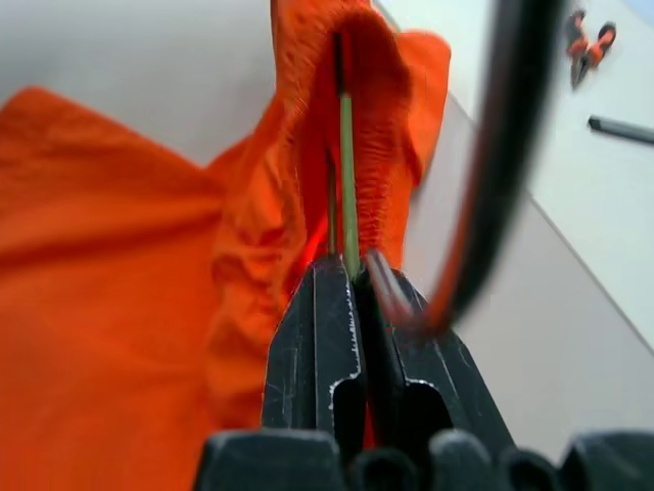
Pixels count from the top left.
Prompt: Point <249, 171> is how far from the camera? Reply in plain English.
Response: It's 0.209 metres away.

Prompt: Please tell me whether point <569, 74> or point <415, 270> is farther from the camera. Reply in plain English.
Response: Point <569, 74>, I'd say.

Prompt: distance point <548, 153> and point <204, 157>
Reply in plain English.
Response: Approximately 0.282 metres.

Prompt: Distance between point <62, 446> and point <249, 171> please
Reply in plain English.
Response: Around 0.145 metres.

